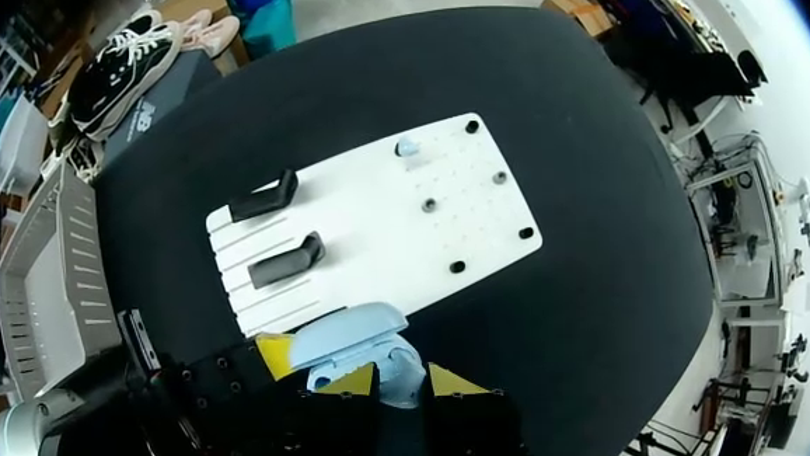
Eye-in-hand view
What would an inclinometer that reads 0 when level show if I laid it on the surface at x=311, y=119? 0°
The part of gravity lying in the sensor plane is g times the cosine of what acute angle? 76°
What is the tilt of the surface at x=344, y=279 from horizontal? 1°
